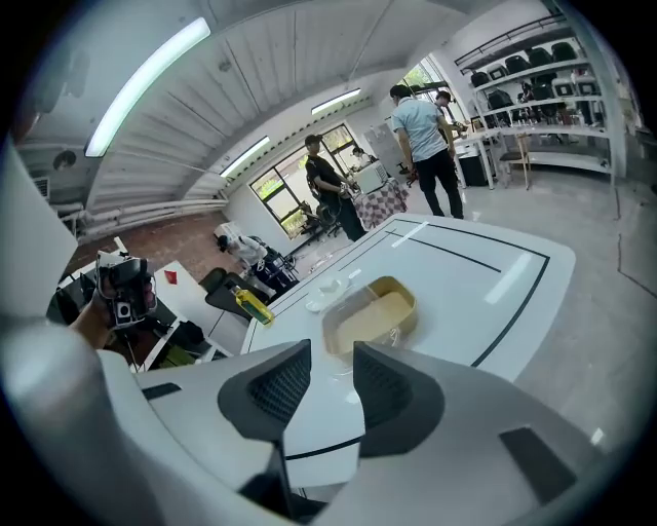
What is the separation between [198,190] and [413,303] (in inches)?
168.02

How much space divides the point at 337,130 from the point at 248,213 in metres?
3.60

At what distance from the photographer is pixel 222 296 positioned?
1.32 metres

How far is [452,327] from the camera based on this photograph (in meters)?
0.19

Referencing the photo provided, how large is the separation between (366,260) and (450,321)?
0.990ft

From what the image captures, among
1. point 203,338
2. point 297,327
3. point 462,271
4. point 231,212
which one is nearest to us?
point 462,271

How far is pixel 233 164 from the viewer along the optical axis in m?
2.41

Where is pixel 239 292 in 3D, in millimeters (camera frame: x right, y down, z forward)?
(-308, 97, 484)

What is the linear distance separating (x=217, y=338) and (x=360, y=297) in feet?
5.93

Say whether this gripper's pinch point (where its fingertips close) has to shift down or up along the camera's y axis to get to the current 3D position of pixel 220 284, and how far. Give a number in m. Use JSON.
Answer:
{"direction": "down", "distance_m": 0.156}

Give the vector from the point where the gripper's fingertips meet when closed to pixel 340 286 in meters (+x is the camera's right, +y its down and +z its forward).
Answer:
(0.037, 0.011, 0.337)

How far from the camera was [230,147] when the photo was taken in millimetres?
2085

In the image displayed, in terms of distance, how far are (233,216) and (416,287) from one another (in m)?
4.90

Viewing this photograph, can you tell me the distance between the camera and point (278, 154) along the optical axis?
144.94 inches

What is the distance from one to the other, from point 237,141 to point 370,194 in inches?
98.92

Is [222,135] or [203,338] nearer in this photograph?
[203,338]

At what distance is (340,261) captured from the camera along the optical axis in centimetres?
57.4

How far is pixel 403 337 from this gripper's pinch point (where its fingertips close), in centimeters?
17.6

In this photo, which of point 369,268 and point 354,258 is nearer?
point 369,268

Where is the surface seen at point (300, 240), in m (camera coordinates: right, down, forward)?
(-0.889, -0.691, 4.588)

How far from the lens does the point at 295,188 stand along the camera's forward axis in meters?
4.14

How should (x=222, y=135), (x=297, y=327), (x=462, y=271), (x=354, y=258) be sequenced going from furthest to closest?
(x=222, y=135), (x=354, y=258), (x=297, y=327), (x=462, y=271)

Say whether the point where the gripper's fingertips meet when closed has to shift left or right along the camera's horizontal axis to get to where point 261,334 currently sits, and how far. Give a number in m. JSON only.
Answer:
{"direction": "left", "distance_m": 0.238}

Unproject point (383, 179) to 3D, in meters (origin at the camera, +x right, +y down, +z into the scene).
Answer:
(0.635, -1.006, 1.663)

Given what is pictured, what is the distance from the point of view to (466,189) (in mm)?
1923

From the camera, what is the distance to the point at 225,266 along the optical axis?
2953 millimetres

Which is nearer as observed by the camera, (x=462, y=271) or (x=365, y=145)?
(x=462, y=271)
